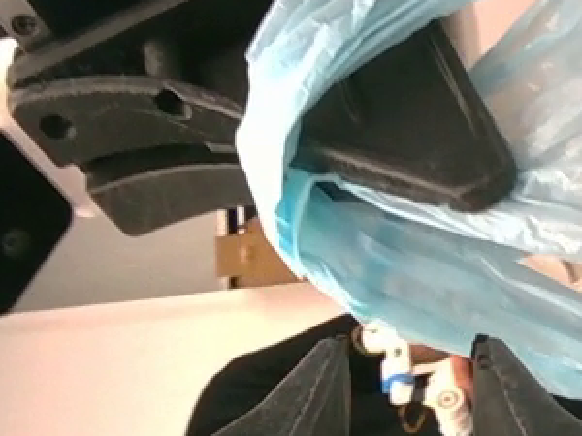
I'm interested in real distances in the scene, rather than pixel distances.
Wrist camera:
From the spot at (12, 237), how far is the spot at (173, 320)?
A straight line from the spot at (12, 237) to the spot at (173, 320) would be 207.7 centimetres long.
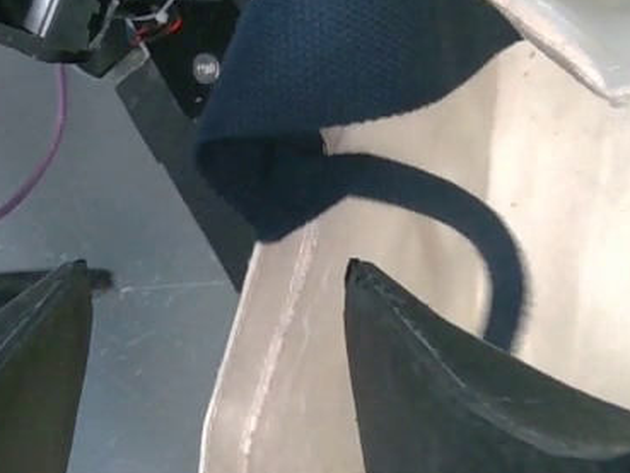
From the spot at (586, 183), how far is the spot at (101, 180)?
A straight line from the spot at (586, 183) to the spot at (101, 180) would be 33.2 centimetres long.
